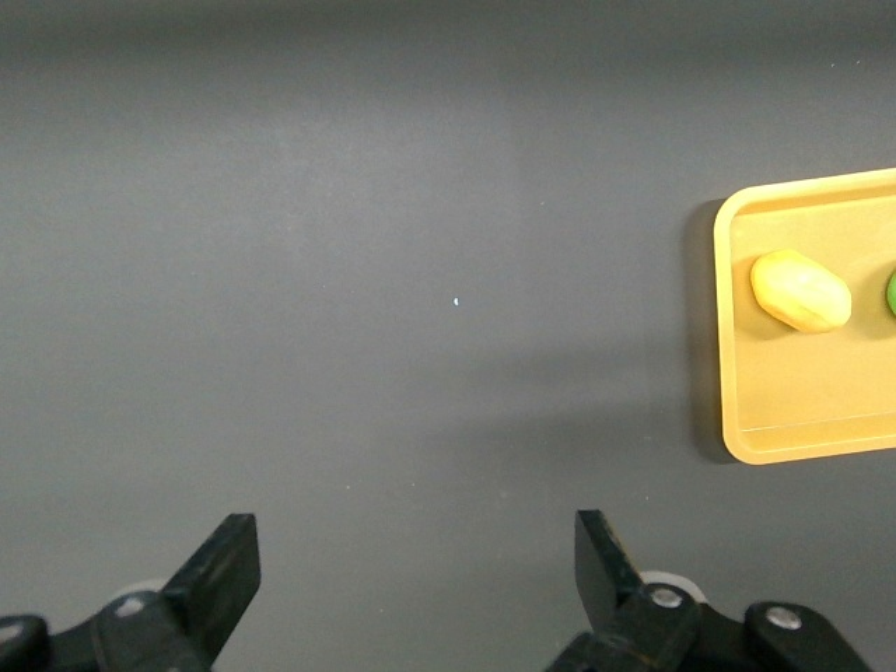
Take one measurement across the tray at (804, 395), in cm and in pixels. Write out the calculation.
True span: about 26.3 cm
Edges: (803, 180), (816, 457)
Apparent span = sqrt((816 - 803)^2 + (457 - 180)^2) = 277 px
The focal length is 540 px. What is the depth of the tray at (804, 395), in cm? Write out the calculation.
Distance = focal length * true span / apparent span = 540 * 26.3 / 277 = 51.3 cm
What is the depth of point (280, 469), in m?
0.548
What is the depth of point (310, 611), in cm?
57.4
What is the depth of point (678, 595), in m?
0.105
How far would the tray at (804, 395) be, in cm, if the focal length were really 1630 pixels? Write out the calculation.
Distance = focal length * true span / apparent span = 1630 * 26.3 / 277 = 154.8 cm
